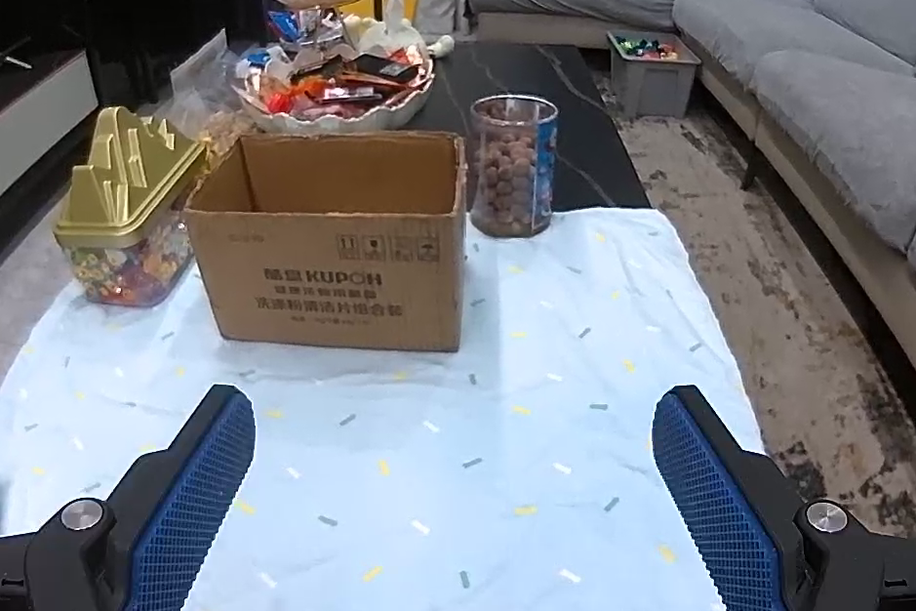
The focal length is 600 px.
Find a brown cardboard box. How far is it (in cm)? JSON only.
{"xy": [323, 240], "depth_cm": 47.2}
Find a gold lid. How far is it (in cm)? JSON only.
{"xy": [139, 165], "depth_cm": 58.3}
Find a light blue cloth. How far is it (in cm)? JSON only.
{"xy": [469, 522], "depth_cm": 39.3}
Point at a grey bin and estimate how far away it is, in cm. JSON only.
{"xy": [648, 86], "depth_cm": 186.0}
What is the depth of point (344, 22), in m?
1.156
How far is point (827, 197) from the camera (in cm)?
107.8
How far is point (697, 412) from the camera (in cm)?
10.7
